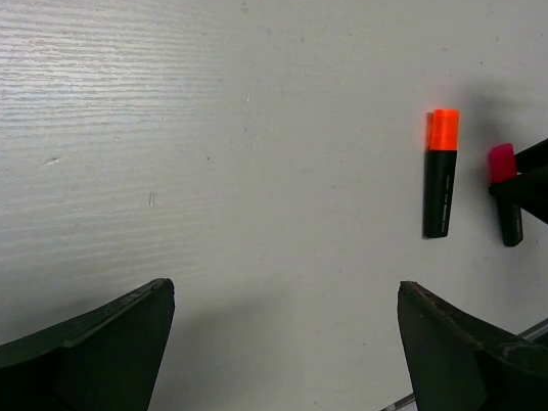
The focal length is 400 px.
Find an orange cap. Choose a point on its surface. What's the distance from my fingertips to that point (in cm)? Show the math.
Where the fingertips would meet: at (283, 289), depth ≈ 14.9 cm
Orange cap: at (445, 127), depth ≈ 32.0 cm
Forward = object depth - fingertip depth = 32.0 - 14.9 = 17.1 cm
Right of the fingertips ≈ 12.3 cm
Down from the fingertips ≈ -11.0 cm
Total distance = √(forward² + right² + down²) = √(17.1² + 12.3² + (-11.0)²) = 23.8 cm
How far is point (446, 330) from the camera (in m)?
0.099
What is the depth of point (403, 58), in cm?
30.4
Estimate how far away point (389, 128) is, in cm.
30.6
